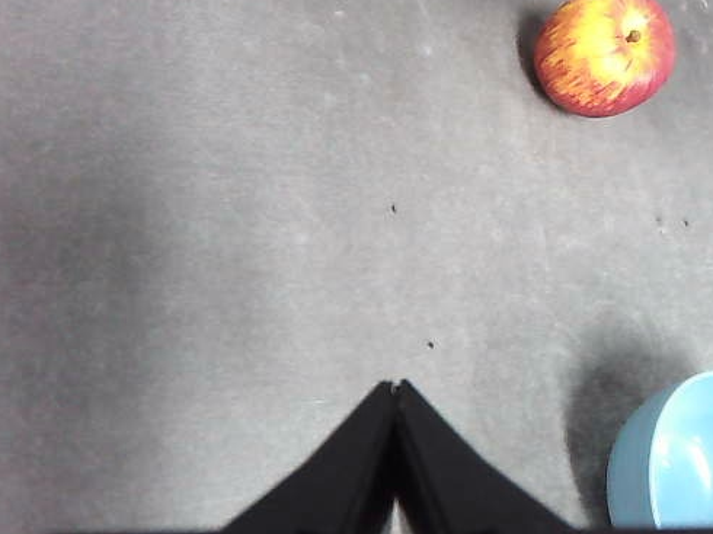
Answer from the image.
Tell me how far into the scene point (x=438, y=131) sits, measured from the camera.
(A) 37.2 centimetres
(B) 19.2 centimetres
(A)
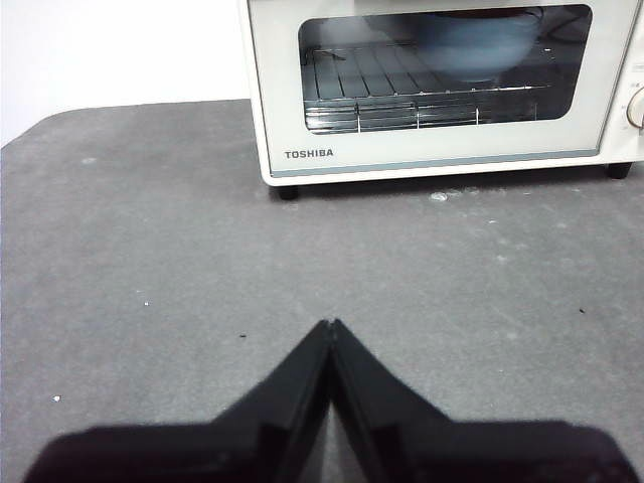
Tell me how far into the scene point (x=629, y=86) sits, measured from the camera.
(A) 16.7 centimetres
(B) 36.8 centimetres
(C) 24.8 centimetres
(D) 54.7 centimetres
(B)
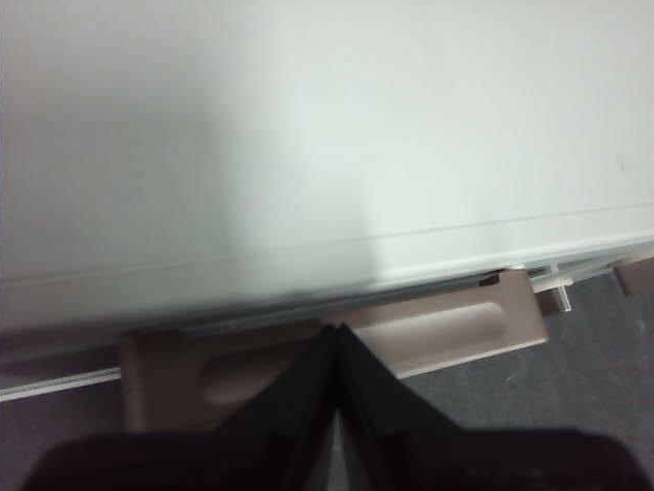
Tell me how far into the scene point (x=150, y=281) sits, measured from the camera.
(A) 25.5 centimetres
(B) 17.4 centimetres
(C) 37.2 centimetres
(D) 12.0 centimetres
(D)
